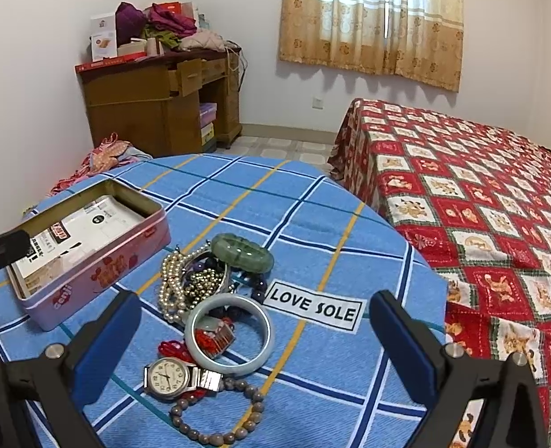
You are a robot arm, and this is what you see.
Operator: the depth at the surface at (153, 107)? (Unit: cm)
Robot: 113.2
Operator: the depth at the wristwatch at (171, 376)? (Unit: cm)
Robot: 17.3
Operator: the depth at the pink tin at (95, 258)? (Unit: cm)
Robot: 22.8
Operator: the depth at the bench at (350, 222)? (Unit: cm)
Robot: 33.8
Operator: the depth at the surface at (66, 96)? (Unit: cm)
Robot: 100.4
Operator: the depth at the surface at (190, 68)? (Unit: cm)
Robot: 113.2
